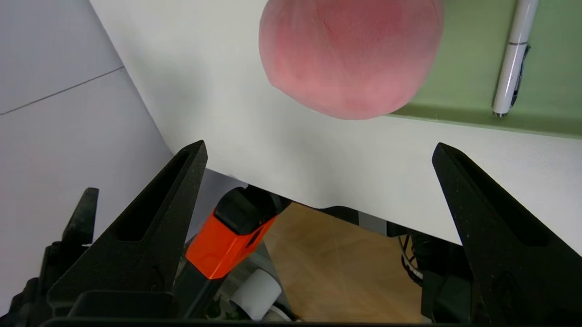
The z-distance from the camera to point (283, 21) is 0.173 metres.
The camera is separated from point (237, 64) by 0.345 metres.
The camera sees point (294, 216) at a depth of 1.976 metres.
From the look of it, point (557, 140) is 0.192 metres from the camera.
